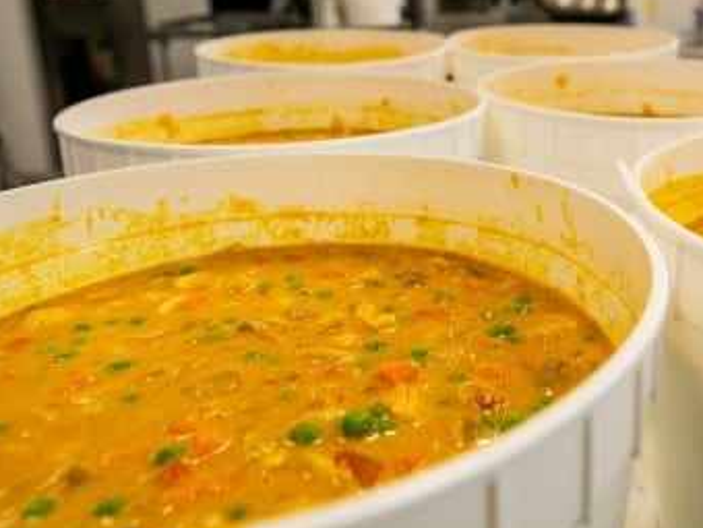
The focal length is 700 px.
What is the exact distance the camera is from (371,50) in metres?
2.02

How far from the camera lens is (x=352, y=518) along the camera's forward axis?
33cm

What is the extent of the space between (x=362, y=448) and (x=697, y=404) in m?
0.31

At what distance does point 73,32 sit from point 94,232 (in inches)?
192

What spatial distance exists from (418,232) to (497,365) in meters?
0.30

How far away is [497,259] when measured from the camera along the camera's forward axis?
36.2 inches

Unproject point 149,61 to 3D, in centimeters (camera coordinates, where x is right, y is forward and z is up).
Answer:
(-105, 406, 112)

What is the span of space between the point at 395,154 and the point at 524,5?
289 centimetres

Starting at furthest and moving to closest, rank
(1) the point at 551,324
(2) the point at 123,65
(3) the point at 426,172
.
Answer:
(2) the point at 123,65
(3) the point at 426,172
(1) the point at 551,324

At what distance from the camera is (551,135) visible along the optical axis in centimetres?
104

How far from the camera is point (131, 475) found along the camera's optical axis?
67 cm

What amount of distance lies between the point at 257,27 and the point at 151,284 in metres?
2.25

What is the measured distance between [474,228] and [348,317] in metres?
0.20

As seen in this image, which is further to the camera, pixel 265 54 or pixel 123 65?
pixel 123 65

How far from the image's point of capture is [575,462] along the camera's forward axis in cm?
41

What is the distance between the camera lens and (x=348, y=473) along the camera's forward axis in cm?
62

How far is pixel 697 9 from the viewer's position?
2175mm

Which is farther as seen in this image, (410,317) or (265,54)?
(265,54)

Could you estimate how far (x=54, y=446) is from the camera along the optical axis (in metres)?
0.73

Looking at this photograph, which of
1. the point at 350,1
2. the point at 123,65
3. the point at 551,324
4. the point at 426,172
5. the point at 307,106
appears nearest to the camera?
the point at 551,324

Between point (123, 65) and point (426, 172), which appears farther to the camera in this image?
point (123, 65)

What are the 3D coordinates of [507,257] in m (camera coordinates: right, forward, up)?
(0.20, 0.90, 0.01)

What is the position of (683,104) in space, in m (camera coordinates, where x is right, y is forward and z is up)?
(0.73, 1.41, 0.35)
